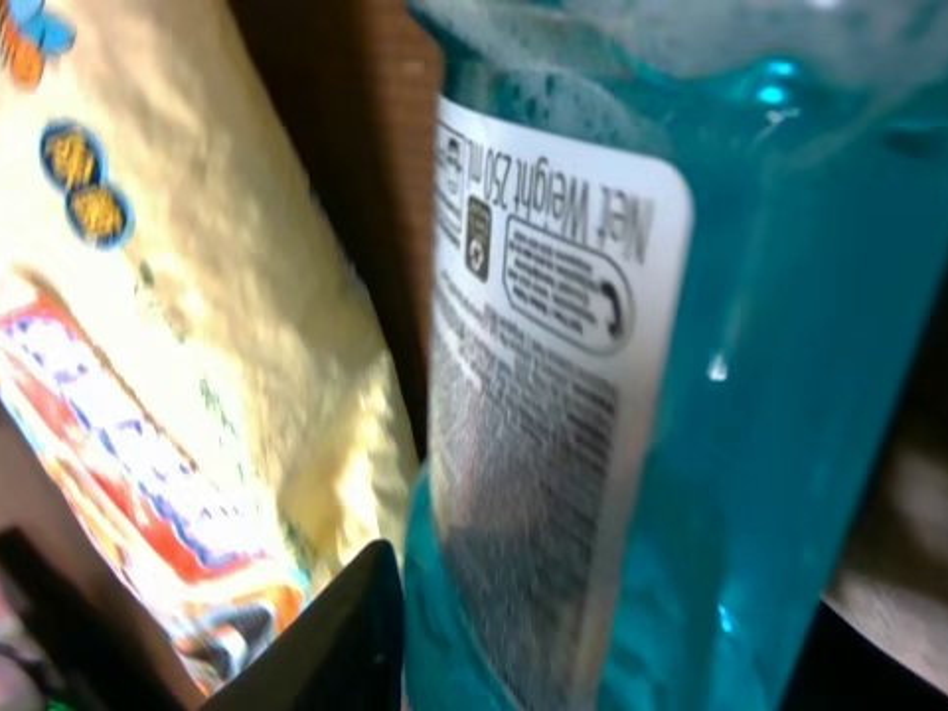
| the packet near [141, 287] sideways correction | 7 centimeters to the left |
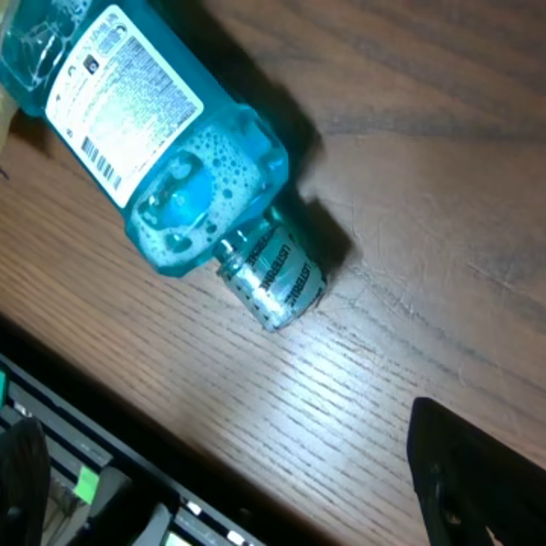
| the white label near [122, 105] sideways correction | 4 centimeters to the left |
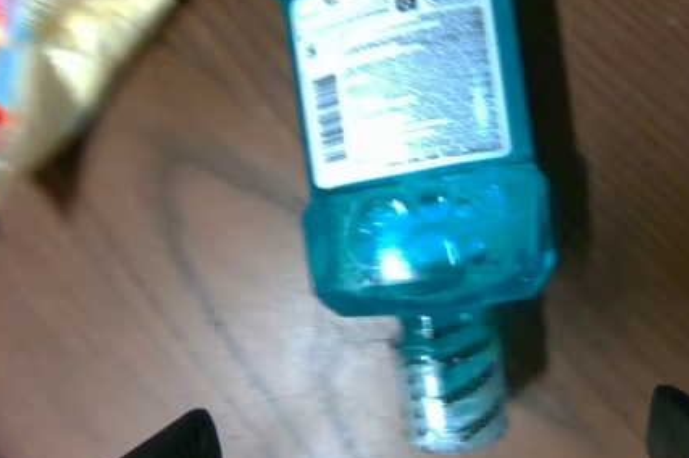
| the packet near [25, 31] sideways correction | 14 centimeters to the left |
